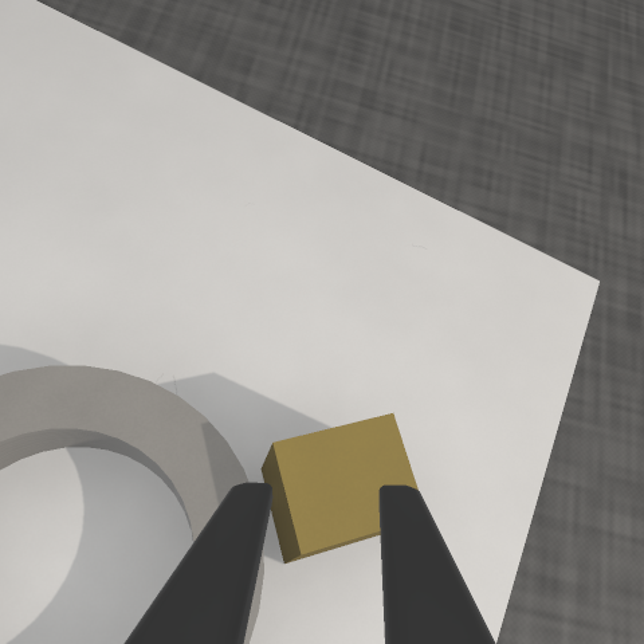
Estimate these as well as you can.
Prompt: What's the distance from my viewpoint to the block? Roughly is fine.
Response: about 18 centimetres

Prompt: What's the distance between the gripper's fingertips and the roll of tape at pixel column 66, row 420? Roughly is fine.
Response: about 12 centimetres

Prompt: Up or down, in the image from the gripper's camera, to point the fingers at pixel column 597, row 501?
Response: down

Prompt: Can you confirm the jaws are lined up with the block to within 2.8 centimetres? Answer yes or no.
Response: no

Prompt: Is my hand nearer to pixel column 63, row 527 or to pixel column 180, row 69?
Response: pixel column 63, row 527

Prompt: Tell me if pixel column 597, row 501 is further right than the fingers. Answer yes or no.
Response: yes

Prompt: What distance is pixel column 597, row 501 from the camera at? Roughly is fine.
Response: about 24 centimetres

